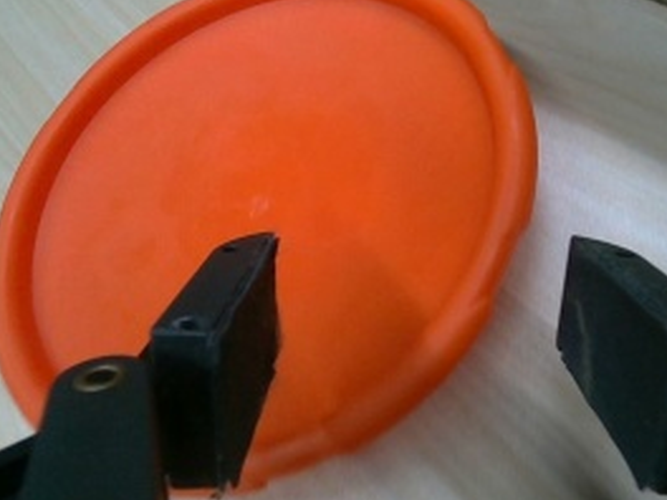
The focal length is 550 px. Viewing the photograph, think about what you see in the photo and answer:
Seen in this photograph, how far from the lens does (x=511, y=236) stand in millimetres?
111

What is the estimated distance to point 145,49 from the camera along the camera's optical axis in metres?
0.185

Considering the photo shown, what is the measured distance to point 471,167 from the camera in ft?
0.425

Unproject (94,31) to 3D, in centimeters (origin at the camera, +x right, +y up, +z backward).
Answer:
(-9.9, 9.1, -23.1)

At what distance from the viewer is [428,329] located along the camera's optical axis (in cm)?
11.1

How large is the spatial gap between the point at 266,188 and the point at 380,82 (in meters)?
0.044

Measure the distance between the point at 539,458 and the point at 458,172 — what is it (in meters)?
0.066

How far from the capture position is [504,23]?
6.18 inches

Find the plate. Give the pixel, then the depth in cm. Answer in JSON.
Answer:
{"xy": [261, 155], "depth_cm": 16.2}

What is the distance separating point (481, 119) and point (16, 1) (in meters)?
0.246

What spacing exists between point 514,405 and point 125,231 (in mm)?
118

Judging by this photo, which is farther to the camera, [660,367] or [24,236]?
[24,236]

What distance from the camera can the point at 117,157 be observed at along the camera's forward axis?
0.583ft

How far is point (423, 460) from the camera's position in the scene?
118mm

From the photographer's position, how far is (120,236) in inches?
6.52

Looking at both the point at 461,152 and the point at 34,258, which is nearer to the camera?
the point at 461,152

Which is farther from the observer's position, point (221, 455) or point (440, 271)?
point (440, 271)

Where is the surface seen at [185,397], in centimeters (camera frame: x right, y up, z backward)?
(-1.8, -1.8, -6.9)
